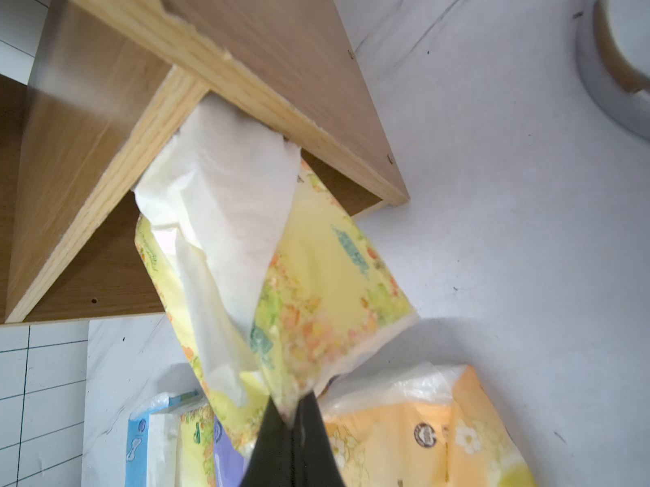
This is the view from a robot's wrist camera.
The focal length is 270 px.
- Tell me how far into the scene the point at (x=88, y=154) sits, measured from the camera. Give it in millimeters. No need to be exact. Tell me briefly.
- About 112 mm.
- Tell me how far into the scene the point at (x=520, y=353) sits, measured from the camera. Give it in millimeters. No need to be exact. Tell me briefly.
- About 165 mm.
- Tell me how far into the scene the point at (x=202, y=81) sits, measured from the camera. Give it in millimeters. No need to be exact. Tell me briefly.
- About 74 mm.
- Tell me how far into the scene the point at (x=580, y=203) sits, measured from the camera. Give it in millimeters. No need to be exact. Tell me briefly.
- About 159 mm.
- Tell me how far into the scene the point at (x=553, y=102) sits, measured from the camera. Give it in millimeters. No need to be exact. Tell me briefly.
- About 169 mm.
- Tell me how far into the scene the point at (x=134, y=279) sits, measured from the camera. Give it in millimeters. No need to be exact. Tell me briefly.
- About 310 mm.
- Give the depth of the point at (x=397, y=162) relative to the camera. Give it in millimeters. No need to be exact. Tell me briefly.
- Maybe 214 mm.
